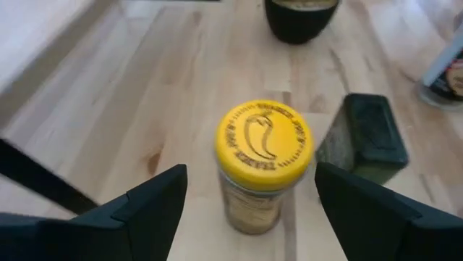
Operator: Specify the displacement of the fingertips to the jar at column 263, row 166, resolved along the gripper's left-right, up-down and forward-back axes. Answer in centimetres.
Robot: 0.3 centimetres to the right; 0.6 centimetres up; 0.3 centimetres back
